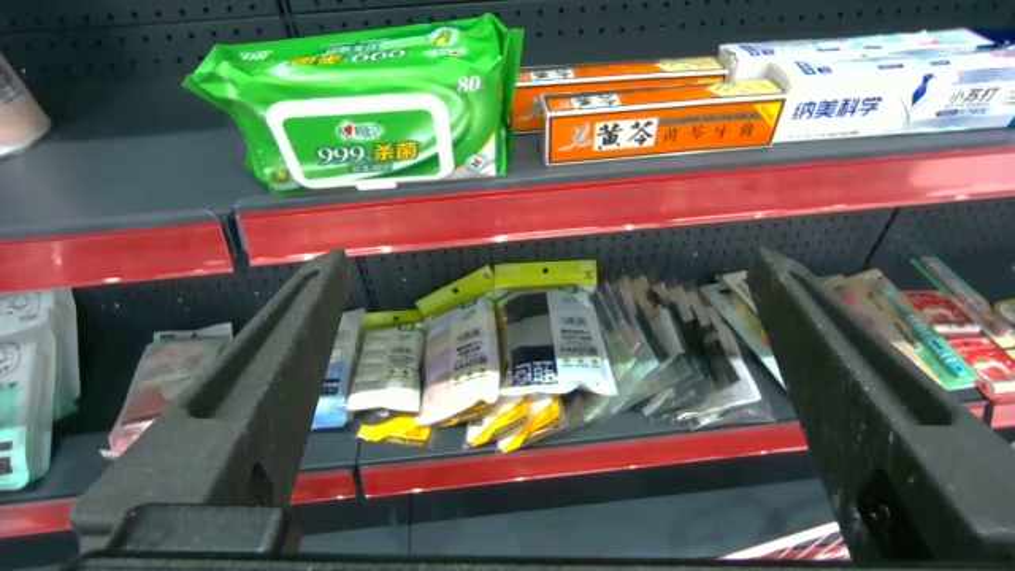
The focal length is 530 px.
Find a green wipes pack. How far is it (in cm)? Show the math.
Location: (368, 110)
Edges: (238, 124), (512, 92)
Size in the image = √((512 − 238)² + (124 − 92)²) = 276 px
Physical size ≈ 18.3 cm
Distance from the camera = focal length × physical size ÷ size in the image = 530 × 18.3 ÷ 276 = 35.1 cm
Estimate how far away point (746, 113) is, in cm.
40.7
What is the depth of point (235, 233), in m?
0.407
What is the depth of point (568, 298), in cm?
73.9
